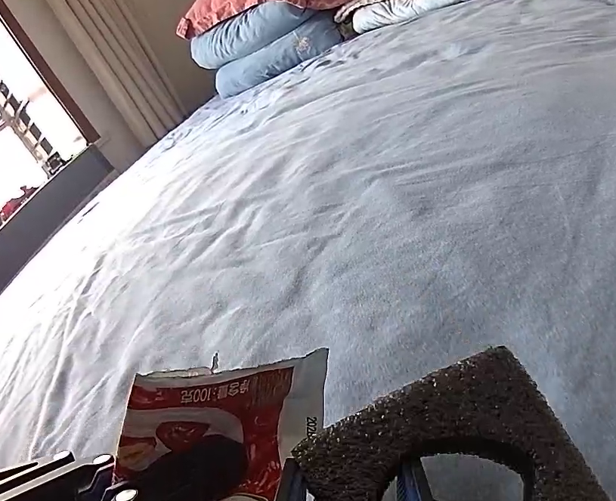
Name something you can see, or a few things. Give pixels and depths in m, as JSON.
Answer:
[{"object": "black foam block", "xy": [469, 430], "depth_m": 0.104}]

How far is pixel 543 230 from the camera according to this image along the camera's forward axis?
0.223 metres

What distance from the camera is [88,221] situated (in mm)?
1203

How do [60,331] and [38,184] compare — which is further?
[38,184]

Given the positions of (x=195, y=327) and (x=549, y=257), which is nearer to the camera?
(x=549, y=257)

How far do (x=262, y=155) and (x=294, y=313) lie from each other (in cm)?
39.8

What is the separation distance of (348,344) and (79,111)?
2.259 meters

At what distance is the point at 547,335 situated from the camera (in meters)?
0.170

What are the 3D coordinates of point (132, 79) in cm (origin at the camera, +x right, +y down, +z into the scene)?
(-84.8, -86.8, 205.7)

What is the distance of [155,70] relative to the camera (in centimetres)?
213.8

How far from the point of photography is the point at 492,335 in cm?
18.6

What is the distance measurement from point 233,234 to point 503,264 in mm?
288

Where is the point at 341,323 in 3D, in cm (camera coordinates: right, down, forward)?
(1.8, 3.9, 24.6)

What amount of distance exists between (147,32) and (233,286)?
7.581ft

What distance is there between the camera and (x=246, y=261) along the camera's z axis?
1.249 ft

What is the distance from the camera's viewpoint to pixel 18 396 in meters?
0.469

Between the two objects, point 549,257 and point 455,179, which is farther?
point 455,179

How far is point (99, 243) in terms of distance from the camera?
2.710 ft
